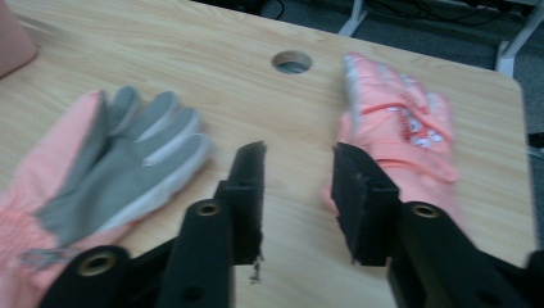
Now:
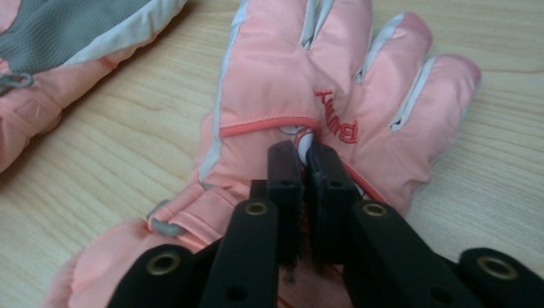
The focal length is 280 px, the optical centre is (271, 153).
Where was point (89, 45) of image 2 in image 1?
[120, 213]
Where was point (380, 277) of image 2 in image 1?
on the gripper
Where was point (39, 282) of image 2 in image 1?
out of view
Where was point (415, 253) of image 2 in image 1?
on the gripper
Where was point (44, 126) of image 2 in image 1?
hidden
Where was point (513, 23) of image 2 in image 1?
hidden
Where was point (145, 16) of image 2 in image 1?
[166, 185]
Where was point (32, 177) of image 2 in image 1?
out of view
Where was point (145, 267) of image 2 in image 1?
on the gripper
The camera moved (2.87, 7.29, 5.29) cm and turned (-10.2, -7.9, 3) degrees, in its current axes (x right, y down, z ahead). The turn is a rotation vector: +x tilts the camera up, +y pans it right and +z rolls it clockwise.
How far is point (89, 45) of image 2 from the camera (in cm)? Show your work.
Same point in image 1: (120, 213)
Lens distortion: small
Without the rotation = (120, 213) rotated by (10.2, 7.9, -3) degrees = (171, 166)
Parallax in y = 166 - 45 = 121 px
Pixels from centre = 166 - 153 = 13 px
Depth = (focal length * move down - pixels from centre * move ahead) / parallax = (280 * 7.29 - 13 * 5.29) / 121 = (2041.2 - 68.77) / 121 = 1972.43 / 121 = 16.3 cm
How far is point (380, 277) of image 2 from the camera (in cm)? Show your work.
Same point in image 1: it moves with the camera, so can't triangulate
Estimated depth ~ 5.2 cm
